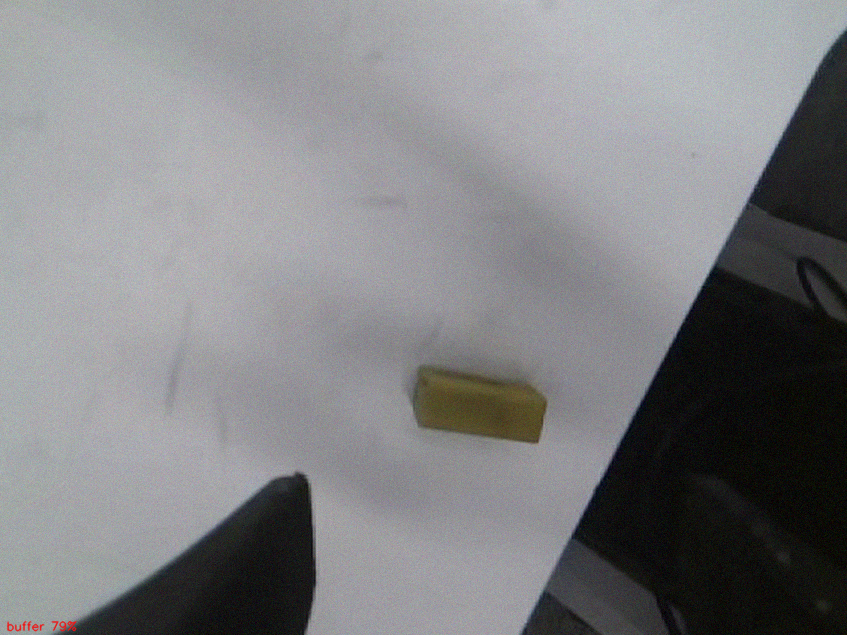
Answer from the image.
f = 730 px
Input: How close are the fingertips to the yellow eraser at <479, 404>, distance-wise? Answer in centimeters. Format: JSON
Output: {"estimate_cm": 6.9}
